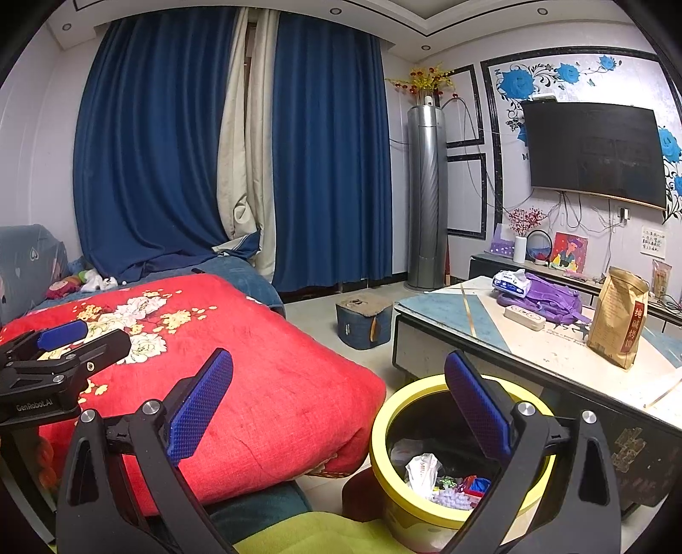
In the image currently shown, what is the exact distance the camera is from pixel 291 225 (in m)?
1.954

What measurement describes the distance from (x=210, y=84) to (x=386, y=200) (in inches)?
71.04

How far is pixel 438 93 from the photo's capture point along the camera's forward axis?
210.0 centimetres

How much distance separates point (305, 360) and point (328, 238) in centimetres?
186.3

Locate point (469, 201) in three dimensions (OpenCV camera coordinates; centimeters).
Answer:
(122.3, -73.1, 215.4)

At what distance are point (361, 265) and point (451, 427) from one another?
6.672 feet

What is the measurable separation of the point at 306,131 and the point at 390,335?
1631 millimetres

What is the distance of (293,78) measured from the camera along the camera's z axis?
1.600 metres

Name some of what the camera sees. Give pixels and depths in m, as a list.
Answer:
- yellow-rimmed trash bin [383, 431]: 0.286 m
- low coffee table [554, 353]: 0.514 m

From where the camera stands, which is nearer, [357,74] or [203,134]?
[203,134]

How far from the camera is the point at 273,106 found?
5.438 ft

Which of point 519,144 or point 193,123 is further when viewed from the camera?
point 519,144

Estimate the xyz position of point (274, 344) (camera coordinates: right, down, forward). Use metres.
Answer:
(-0.097, 0.096, 0.373)

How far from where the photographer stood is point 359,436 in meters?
0.269

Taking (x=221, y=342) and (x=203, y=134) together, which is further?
(x=203, y=134)

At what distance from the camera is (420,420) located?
1.252 feet

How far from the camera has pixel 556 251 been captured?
58.00 inches

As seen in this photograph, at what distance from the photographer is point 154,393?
23.2cm
